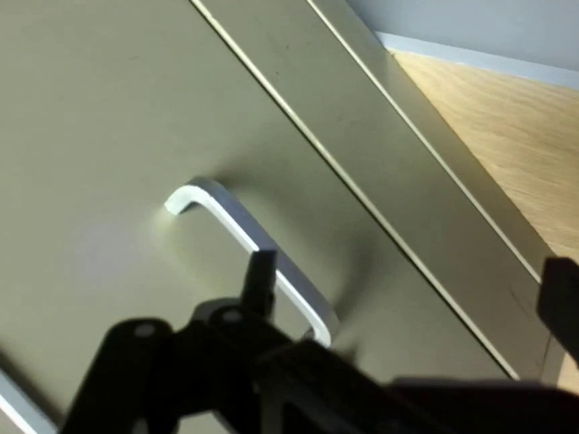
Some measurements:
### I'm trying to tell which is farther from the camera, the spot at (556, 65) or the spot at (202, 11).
The spot at (556, 65)

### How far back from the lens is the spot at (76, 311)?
0.193 meters

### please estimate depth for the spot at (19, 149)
0.208 meters

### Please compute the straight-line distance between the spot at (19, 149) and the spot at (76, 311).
0.072 meters

